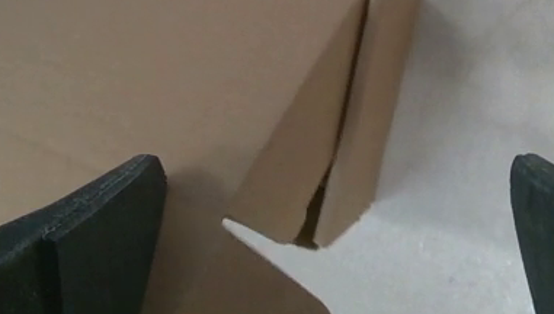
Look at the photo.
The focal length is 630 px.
The depth of the spot at x=310, y=253 is 0.29 m.
The depth of the spot at x=441, y=102 is 0.24 m.
The depth of the spot at x=253, y=2 is 0.20 m.
The depth of the spot at x=322, y=159 is 0.20 m.
The depth of the spot at x=479, y=133 is 0.24 m.
The depth of the spot at x=468, y=301 is 0.26 m.
